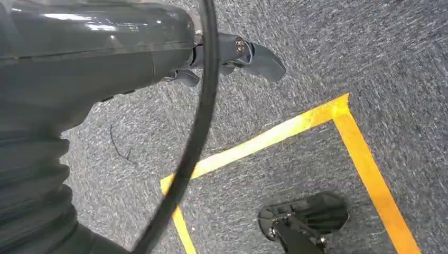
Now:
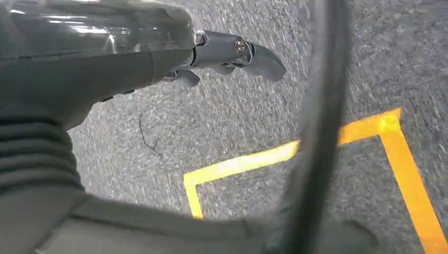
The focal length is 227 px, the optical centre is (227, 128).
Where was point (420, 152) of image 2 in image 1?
[368, 130]
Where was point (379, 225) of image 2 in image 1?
[341, 201]
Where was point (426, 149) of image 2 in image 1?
[372, 127]
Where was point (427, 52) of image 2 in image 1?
[363, 41]
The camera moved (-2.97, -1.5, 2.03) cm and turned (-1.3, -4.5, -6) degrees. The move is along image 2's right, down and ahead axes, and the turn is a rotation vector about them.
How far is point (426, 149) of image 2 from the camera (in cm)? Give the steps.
Same point in image 1: (372, 127)
Lens distortion: small
Corrected for the turn = (372, 127) rotated by (1.3, 4.5, 6) degrees = (398, 139)
Disparity in x = 398 − 426 = -28 px
Pixels from centre = 398 − 227 = 171 px
Depth = (focal length × move right − pixels from centre × move ahead) / disparity = (227 × (-2.97) − 171 × 2.03) / (-28) = (-674.19 − 347.13) / (-28) = -1021.32 / (-28) = 36.5 cm
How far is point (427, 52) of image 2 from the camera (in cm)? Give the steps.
Same point in image 1: (363, 41)
Lens distortion: small
Corrected for the turn = (363, 41) rotated by (1.3, 4.5, 6) degrees = (399, 47)
Disparity in x = 399 − 427 = -28 px
Pixels from centre = 399 − 227 = 172 px
Depth = (focal length × move right − pixels from centre × move ahead) / disparity = (227 × (-2.97) − 172 × 2.03) / (-28) = (-674.19 − 349.16) / (-28) = -1023.35 / (-28) = 36.5 cm
